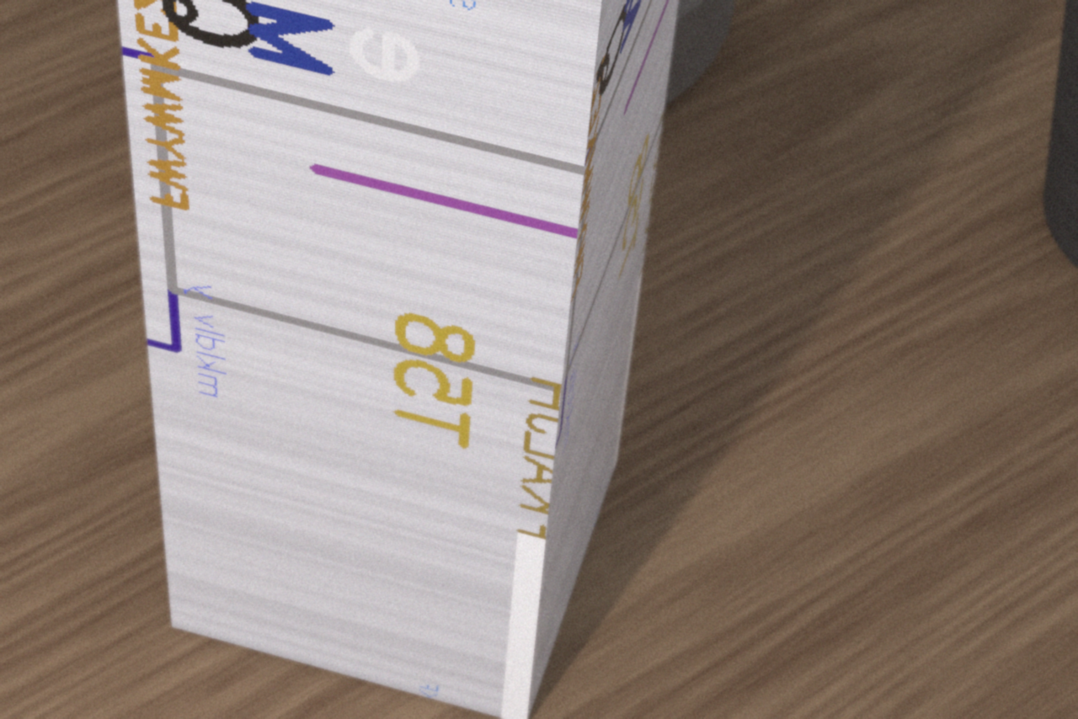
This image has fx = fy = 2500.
**is point (776, 262) further away than 100 centimetres from cam
Return a boolean.**
false

**Point (217, 524): less than 40 centimetres from camera? Return a boolean.**
false

**Measure the straight-line distance from point (776, 262) to point (523, 319). Measure in centimetres. Roughly is fine. Just the number.**
19

**Which is at a greater distance from the camera, point (523, 319) or point (258, 633)?**
point (258, 633)

